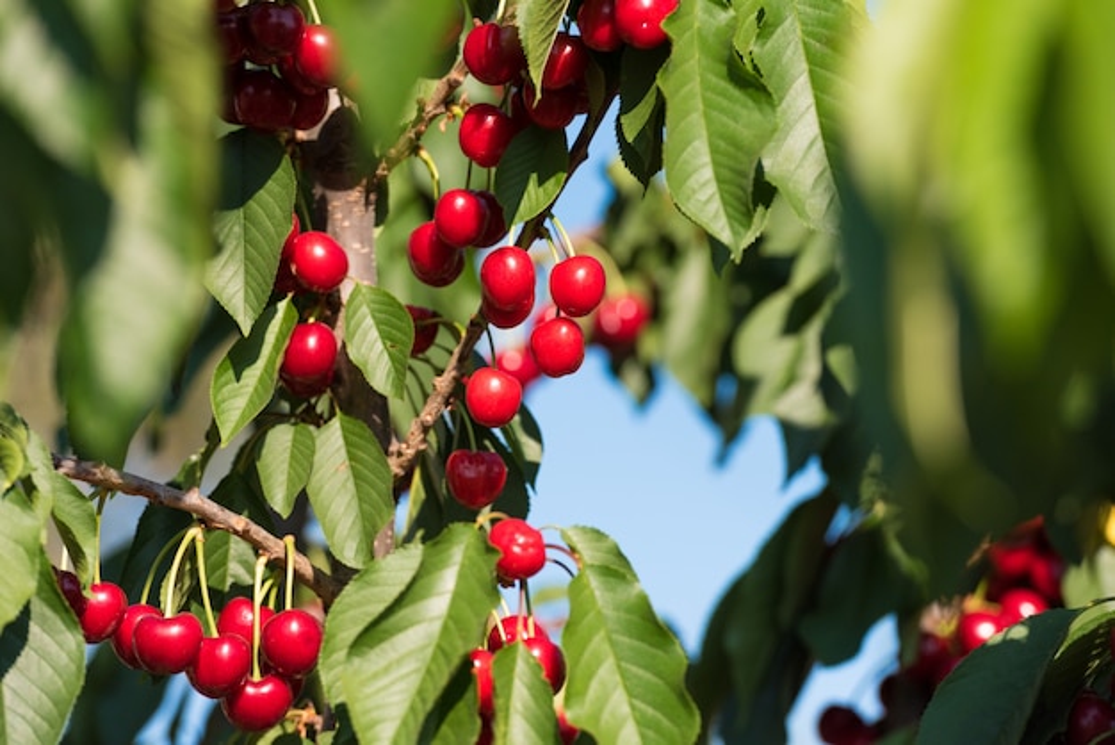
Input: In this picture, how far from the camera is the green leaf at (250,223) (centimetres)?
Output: 82.6 centimetres
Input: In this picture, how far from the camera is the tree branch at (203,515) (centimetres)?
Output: 82.9 centimetres
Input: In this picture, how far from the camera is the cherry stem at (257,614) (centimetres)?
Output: 83.0 centimetres
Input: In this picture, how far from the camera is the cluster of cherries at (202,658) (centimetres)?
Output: 82.2 centimetres
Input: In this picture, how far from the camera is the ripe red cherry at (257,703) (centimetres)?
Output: 83.4 centimetres
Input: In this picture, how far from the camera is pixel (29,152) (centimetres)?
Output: 47.0 centimetres
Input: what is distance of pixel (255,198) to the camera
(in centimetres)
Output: 83.0 centimetres
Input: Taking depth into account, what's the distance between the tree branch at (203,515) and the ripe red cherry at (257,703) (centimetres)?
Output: 6.5 centimetres
